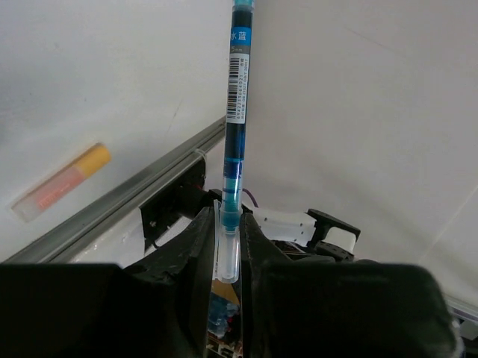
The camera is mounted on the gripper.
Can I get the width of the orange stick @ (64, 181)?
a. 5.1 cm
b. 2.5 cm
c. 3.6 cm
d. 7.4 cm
b.

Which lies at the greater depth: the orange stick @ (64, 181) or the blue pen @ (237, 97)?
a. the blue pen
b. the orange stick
b.

